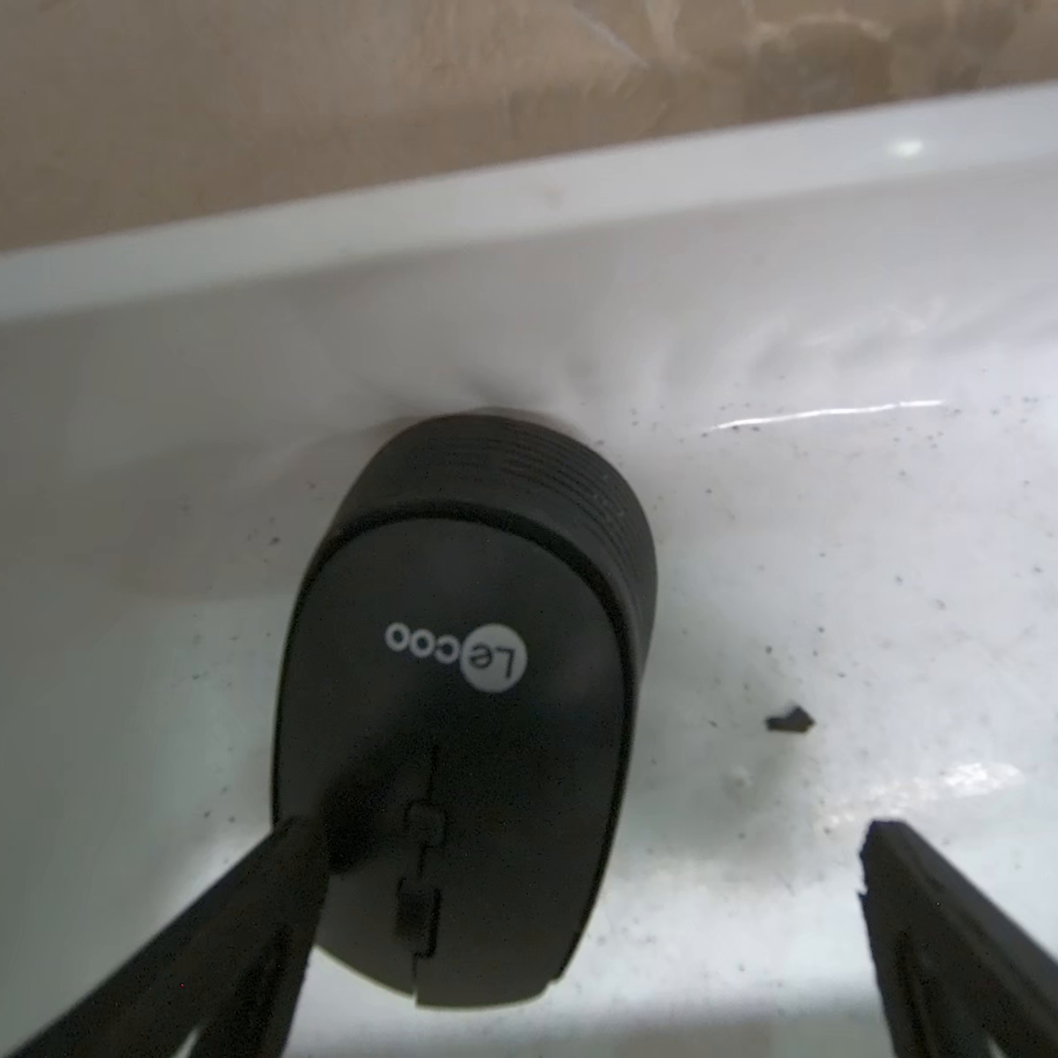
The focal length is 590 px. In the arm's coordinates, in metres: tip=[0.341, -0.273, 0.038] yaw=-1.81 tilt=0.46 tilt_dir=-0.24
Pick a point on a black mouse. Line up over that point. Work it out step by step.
Black mouse: pixel (473, 611)
Spot straight below the gripper: (604, 848)
Gap right in the picture ≈ -0.018 m
Gap up in the picture ≈ 0.039 m
Picture right, in the arm's axes = (cos(yaw), sin(yaw)) = (cos(-1.81), sin(-1.81)) = (-0.237, -0.972)
Picture up, in the arm's axes = (-sin(yaw), cos(yaw)) = (0.972, -0.237)
Move = gap right · picture right + gap up · picture up = -0.018 · (-0.237, -0.972) + 0.039 · (0.972, -0.237) = (0.042, 0.008) m
Target = tip + move = (0.341, -0.273) + (0.042, 0.008) = (0.383, -0.265) m
Length of the move = √(0.042² + 0.008²) = 0.043 m
Already lined up (within 0.02 m)? 0.043 ≥ 0.02, so no
